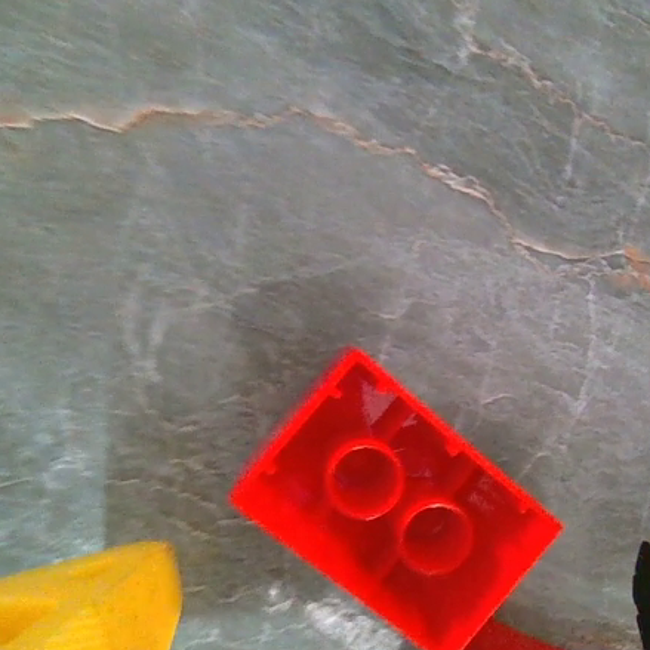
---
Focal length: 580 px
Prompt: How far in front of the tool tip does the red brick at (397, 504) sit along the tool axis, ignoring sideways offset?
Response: 0.012 m.

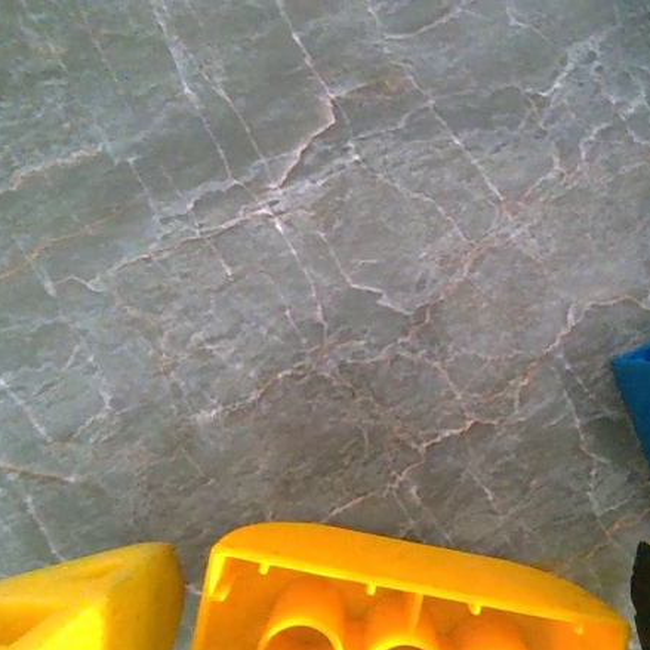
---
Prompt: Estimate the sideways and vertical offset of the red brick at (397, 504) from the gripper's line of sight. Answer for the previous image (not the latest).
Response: Left 0.000 m, up 0.004 m.

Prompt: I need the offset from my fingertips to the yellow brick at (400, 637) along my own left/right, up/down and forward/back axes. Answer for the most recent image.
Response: Right 0.000 m, down 0.001 m, back 0.012 m.

